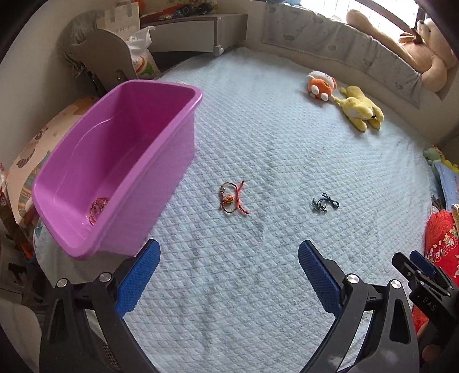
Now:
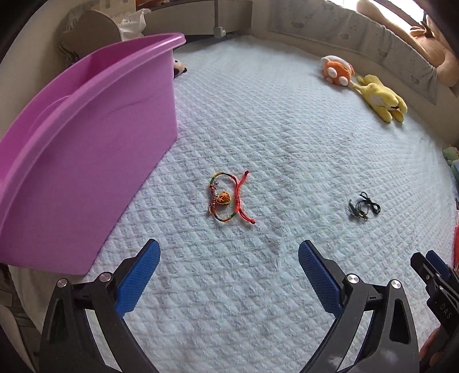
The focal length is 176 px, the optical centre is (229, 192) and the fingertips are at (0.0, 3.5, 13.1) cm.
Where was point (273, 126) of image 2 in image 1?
[261, 146]
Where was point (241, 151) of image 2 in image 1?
[239, 166]
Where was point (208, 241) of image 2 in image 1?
[221, 225]
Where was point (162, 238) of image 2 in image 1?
[191, 225]
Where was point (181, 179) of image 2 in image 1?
[200, 186]
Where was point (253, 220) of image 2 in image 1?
[247, 212]
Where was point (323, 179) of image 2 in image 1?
[295, 184]
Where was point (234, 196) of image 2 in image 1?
[235, 197]
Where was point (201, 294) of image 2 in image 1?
[218, 257]
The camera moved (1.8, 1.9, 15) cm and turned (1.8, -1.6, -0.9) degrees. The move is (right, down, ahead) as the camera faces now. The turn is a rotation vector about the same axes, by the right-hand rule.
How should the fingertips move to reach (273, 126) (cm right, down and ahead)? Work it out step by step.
Same point in image 1: (261, 146)
Lens distortion: too large to triangulate
Depth ≈ 31.7 cm
Right of the camera ≈ 8.5 cm
Down from the camera ≈ -12.8 cm
From the fingertips = (right, down, depth) - fingertips = (8.5, -12.8, 31.7) - (0.0, 3.5, 13.1) = (8.5, -16.3, 18.6) cm
Between the fingers? no
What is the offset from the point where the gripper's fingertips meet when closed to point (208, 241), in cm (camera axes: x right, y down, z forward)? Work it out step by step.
Same point in image 1: (221, 225)
Lens distortion: small
Corrected for the turn = (221, 225) rotated by (-1.8, 1.6, 0.9) degrees = (225, 231)
Parallax in x = 225 - 208 = 17 px
Pixels from centre = 225 - 229 = -4 px
Depth = (focal length × move right - pixels from centre × move ahead) / parallax = (176 × 1.8 - (-4) × 15) / 17 = (316.8 - (-60)) / 17 = 376.8 / 17 = 22.2 cm
Right of the camera ≈ -2.8 cm
Down from the camera ≈ 6.5 cm
From the fingertips = (right, down, depth) - fingertips = (-2.8, 6.5, 22.2) - (0.0, 3.5, 13.1) = (-2.8, 3.0, 9.1) cm
Between the fingers? no
